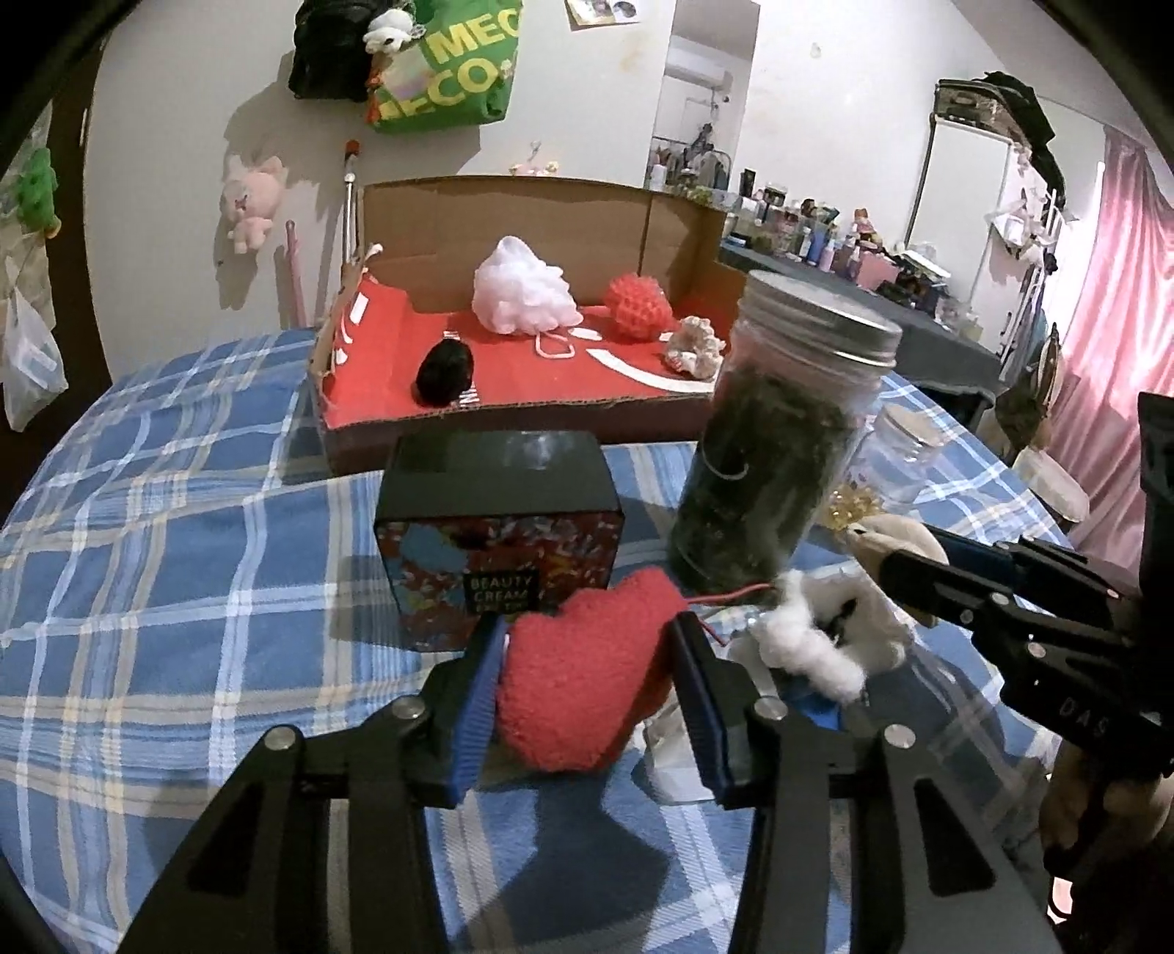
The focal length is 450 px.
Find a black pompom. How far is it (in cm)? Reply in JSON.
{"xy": [446, 369], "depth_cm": 24.8}
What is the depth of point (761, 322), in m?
0.123
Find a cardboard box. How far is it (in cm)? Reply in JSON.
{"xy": [486, 521], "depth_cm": 11.4}
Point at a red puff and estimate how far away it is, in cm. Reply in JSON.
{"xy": [585, 674], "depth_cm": 10.3}
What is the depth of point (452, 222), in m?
0.340
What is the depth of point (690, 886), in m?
0.097
